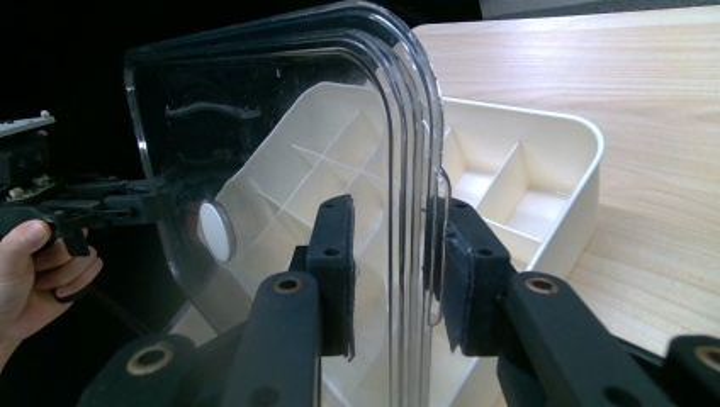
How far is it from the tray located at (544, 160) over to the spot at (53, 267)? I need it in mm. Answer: 402 millimetres.
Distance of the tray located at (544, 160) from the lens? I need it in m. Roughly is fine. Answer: 0.25 metres.
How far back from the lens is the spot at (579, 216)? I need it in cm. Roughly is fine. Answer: 20 centimetres.
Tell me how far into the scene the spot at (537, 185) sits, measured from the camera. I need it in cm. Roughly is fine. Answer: 27 centimetres.
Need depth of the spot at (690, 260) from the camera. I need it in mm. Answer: 207 millimetres.
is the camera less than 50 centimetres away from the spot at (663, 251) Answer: Yes.
